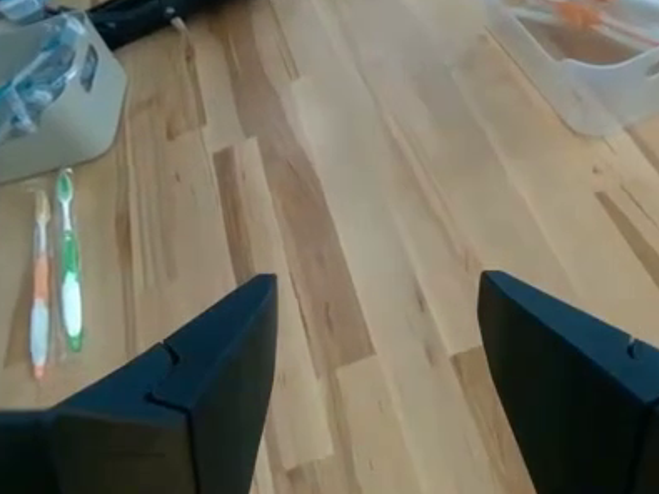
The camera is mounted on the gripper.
Q1. Can you tell me the distance from the gripper's fingers to the orange-brush bin at x=626, y=14 in m? Digits only.
A1. 0.342

